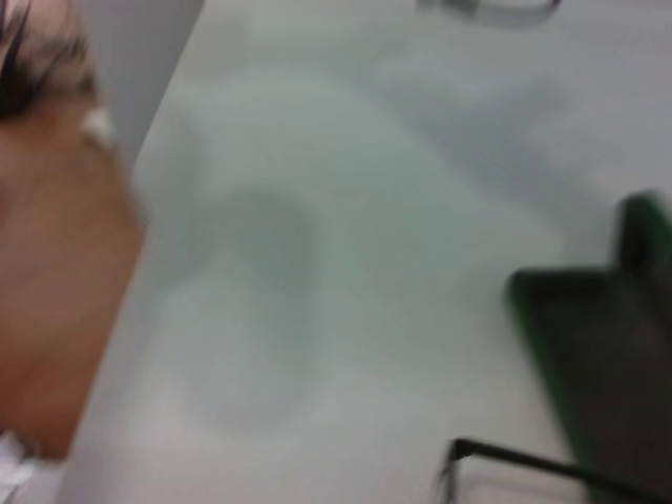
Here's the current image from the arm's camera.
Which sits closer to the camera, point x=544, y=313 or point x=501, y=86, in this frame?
point x=544, y=313

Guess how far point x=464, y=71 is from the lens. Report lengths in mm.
514

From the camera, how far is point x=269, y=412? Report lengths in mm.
313

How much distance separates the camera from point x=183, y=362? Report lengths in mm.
330

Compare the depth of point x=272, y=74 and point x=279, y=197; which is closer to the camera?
point x=279, y=197

